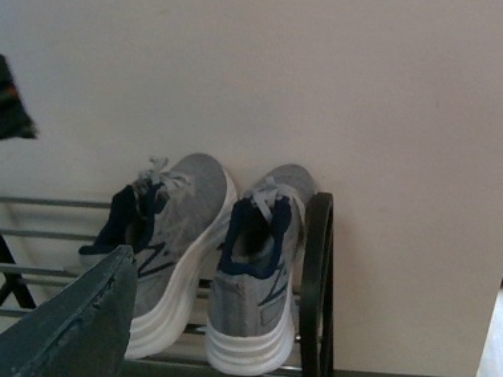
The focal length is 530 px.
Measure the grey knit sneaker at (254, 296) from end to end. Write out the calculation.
True span ≈ 22.3 cm
Edges: (244, 374), (271, 171)
Apparent span = √((271 − 244)² + (374 − 171)²) = 205 px
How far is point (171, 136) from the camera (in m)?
0.65
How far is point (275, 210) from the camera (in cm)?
56.0
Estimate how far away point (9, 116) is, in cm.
40.5
